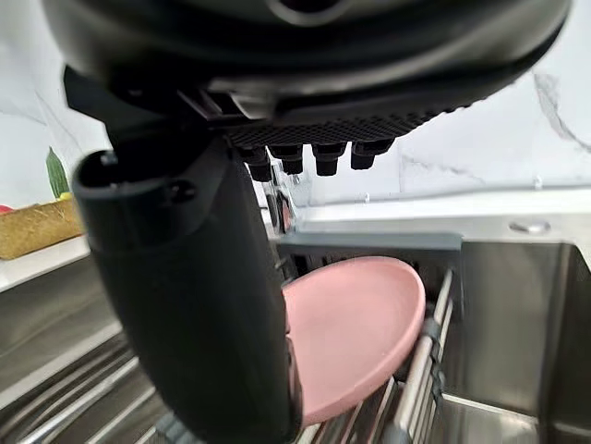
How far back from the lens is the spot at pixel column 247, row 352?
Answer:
5.3 cm from the camera.
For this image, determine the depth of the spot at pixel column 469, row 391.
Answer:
Roughly 31.2 cm.
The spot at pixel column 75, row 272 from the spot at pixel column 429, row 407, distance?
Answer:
Just about 65.5 cm.
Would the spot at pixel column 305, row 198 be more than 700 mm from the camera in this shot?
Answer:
No.
